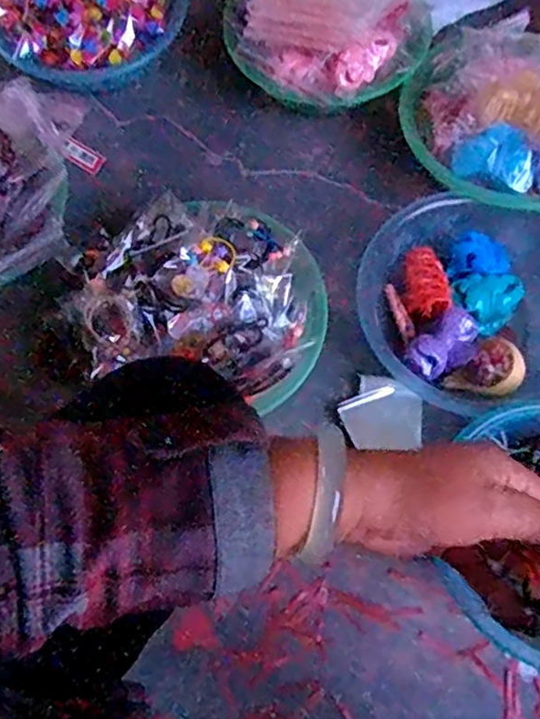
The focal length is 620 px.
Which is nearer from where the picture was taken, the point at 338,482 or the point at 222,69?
the point at 338,482

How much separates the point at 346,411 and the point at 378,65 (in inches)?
15.29

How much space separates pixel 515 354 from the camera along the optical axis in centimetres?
63.0

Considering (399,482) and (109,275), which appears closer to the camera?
(399,482)

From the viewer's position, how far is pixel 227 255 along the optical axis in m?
0.579

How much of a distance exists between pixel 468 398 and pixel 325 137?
0.347m

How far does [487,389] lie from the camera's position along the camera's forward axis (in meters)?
0.638

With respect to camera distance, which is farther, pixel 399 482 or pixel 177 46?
pixel 177 46

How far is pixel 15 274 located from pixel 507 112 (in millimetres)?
534

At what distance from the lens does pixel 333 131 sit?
736 mm

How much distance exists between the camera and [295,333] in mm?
597

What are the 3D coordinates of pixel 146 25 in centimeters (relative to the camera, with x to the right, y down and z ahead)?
(-14.9, -40.1, 73.7)

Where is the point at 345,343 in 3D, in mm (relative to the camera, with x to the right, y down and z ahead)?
(79, -17, 664)

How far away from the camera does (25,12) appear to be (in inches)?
27.86

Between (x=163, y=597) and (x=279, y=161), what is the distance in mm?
576

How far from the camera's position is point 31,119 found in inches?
25.74

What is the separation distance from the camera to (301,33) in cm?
69.0

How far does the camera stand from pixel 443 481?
12.28 inches

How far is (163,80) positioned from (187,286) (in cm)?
35.0

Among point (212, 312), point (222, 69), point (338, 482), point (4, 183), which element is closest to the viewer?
point (338, 482)

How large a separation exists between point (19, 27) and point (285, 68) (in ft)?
1.093

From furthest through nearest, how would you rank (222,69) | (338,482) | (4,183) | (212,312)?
(222,69) > (4,183) > (212,312) > (338,482)

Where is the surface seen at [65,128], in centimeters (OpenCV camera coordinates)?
(-22.9, -25.9, 68.1)
